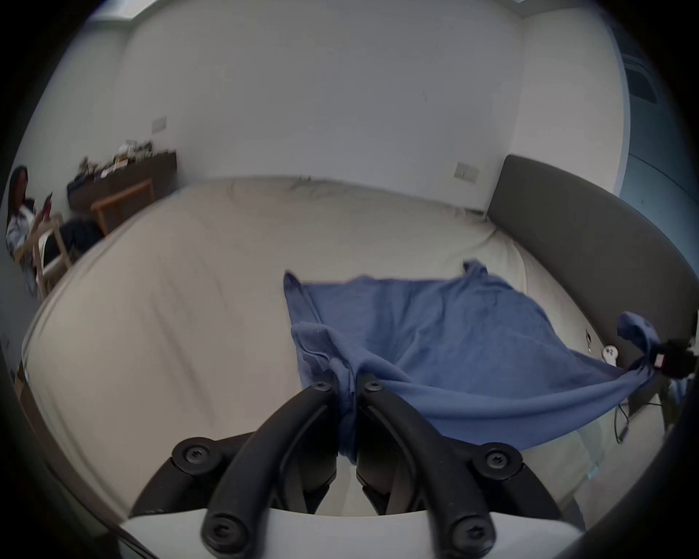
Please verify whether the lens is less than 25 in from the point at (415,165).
no
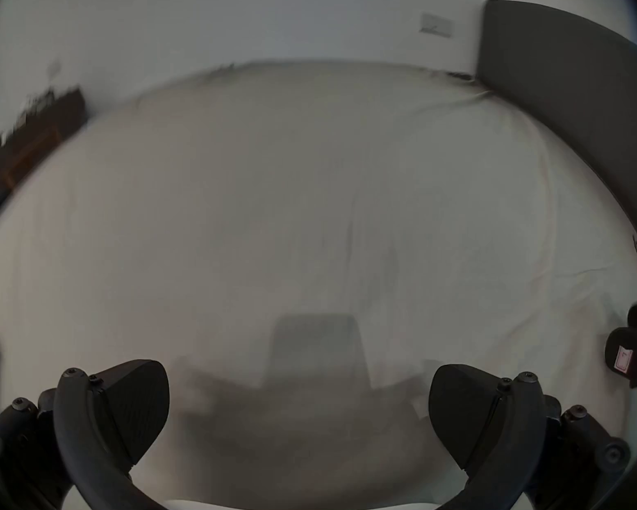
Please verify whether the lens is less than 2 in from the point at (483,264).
no
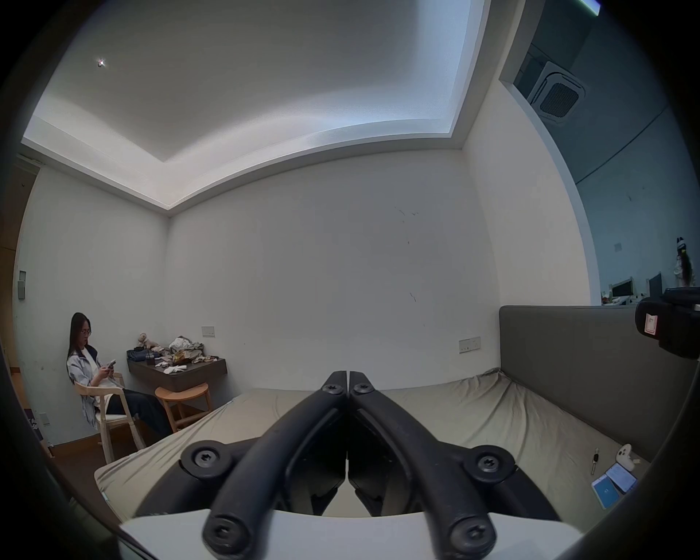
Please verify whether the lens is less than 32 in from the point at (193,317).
no
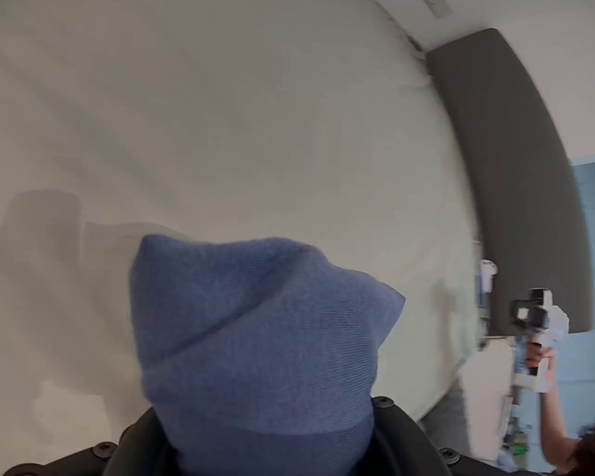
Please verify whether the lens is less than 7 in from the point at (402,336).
no
